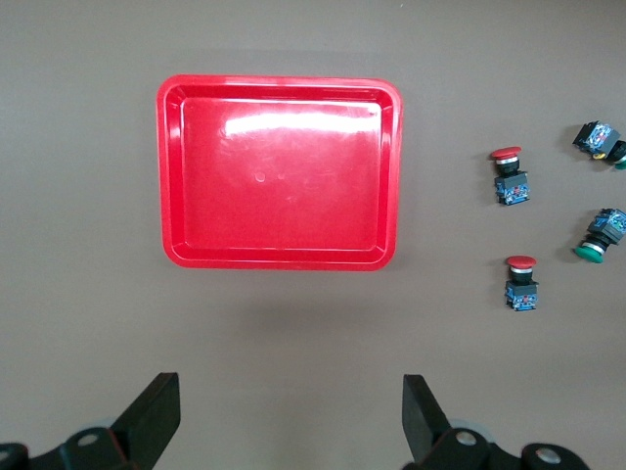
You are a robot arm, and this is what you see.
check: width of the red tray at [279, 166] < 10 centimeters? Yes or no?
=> No.
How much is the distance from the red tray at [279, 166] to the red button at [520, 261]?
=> 37.8 centimeters.
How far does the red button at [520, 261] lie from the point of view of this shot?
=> 55.1 centimeters.
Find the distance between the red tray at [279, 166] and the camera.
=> 54.5 centimeters.
